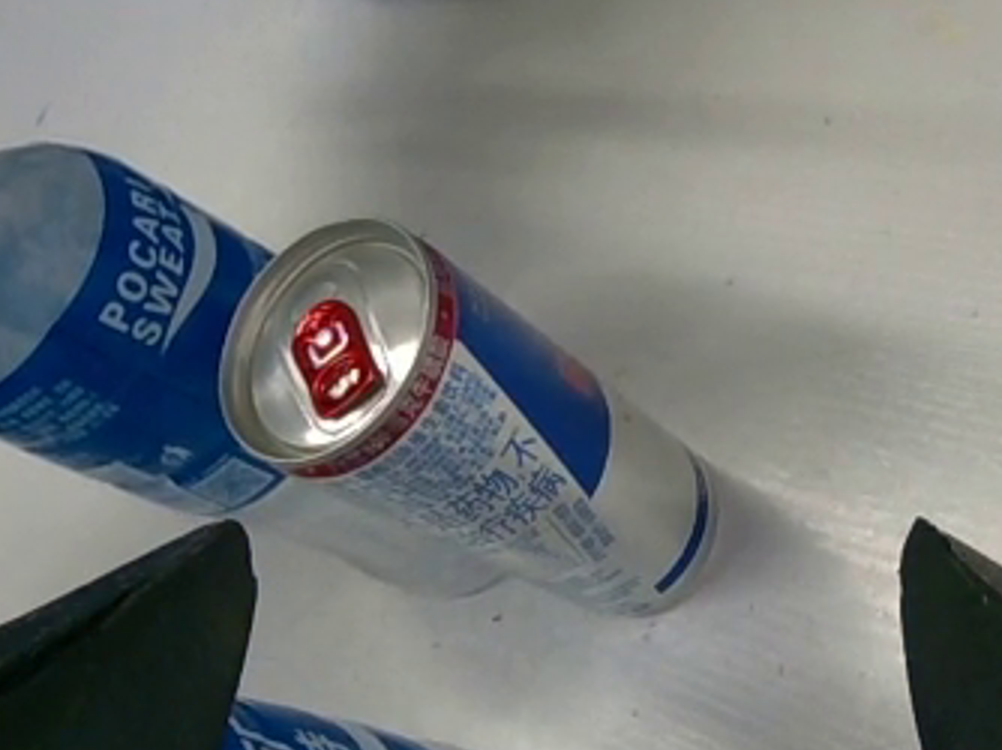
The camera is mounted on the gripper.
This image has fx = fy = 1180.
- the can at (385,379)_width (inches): 1.9
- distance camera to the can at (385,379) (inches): 8.5
